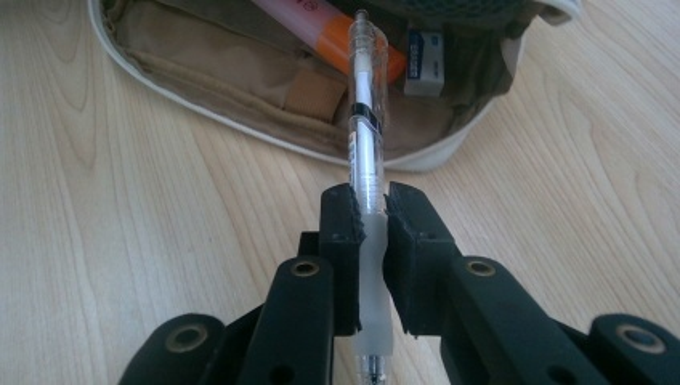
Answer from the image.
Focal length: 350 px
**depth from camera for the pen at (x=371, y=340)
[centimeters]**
Approx. 8.4 cm.

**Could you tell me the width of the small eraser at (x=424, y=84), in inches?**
Approx. 0.7 in.

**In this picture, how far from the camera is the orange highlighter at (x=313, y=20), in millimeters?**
Approx. 169 mm.

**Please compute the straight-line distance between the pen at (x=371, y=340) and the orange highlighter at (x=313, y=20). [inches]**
Approx. 5.8 in.

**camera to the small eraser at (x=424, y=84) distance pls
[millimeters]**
Approx. 171 mm.

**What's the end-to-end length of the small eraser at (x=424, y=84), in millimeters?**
Approx. 32 mm.

